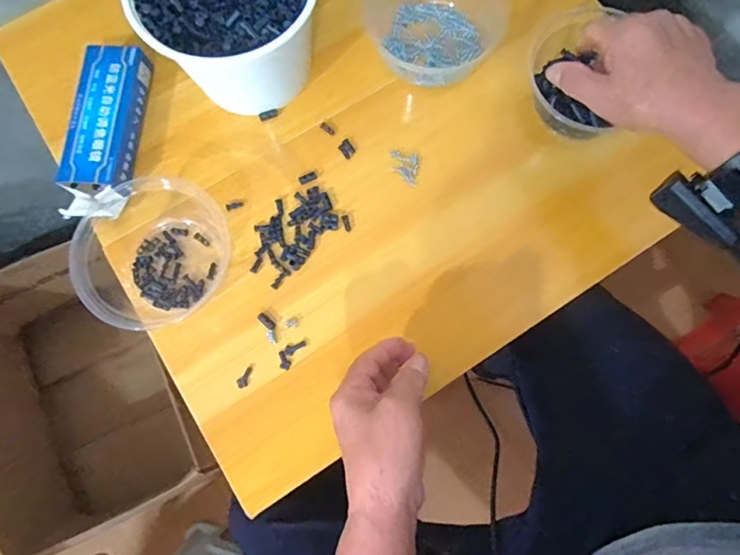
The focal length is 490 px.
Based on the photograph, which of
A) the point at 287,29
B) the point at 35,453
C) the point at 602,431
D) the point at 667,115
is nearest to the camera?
the point at 667,115

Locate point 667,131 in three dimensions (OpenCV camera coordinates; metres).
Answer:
(0.221, -0.108, 0.354)

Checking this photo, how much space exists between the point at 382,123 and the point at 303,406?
293 mm

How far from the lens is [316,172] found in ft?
1.653

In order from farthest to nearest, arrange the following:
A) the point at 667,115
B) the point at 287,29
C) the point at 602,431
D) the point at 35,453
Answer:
the point at 35,453 → the point at 602,431 → the point at 287,29 → the point at 667,115

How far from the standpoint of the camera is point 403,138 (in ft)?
1.648

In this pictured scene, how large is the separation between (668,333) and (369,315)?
80.4 cm

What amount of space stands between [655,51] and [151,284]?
474 millimetres

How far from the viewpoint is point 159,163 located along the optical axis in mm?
515

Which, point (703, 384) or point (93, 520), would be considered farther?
point (93, 520)

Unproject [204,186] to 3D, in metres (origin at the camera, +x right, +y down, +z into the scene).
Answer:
(-0.169, -0.094, 0.509)

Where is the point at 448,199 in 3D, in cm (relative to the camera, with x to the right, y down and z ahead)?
(8.2, -8.1, 50.5)

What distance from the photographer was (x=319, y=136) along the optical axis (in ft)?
1.684

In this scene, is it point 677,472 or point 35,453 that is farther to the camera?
point 35,453

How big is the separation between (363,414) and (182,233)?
27.4 cm

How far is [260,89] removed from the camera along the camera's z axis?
1.651ft

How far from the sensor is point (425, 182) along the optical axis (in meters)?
0.502

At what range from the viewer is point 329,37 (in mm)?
533

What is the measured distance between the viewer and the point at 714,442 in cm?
43.6

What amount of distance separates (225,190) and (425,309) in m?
0.238

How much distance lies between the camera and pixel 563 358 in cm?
51.7

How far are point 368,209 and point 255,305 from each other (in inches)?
5.74
